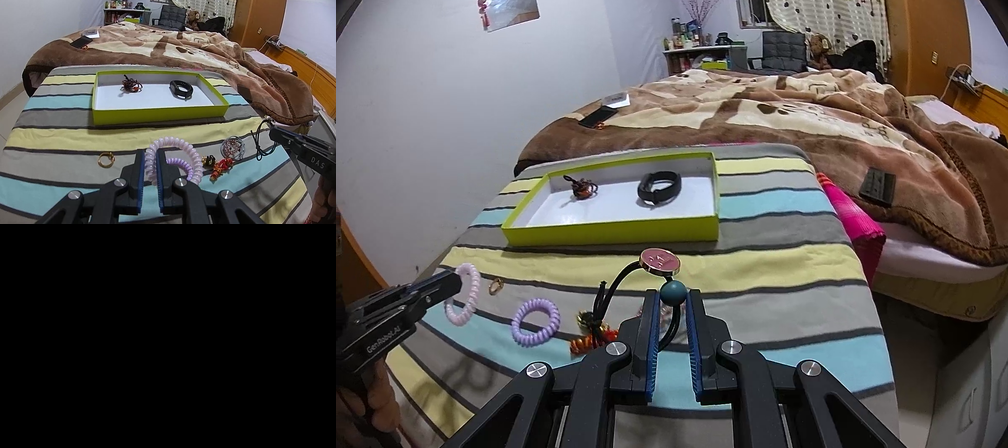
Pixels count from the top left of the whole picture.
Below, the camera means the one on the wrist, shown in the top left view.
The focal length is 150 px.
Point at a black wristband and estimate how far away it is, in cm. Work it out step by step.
Location: (181, 89)
Opposite edges: (169, 85), (192, 92)
Size in pixels = √((192 - 169)² + (92 - 85)²) = 24 px
Physical size ≈ 5.8 cm
Depth = focal length × physical size / size in pixels = 150 × 5.8 / 24 = 36.2 cm
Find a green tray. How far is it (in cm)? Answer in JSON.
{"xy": [159, 114], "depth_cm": 25.6}
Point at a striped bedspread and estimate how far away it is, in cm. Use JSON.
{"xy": [54, 137], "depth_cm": 20.5}
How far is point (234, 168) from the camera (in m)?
0.205
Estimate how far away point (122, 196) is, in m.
0.068
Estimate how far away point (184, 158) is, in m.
0.214
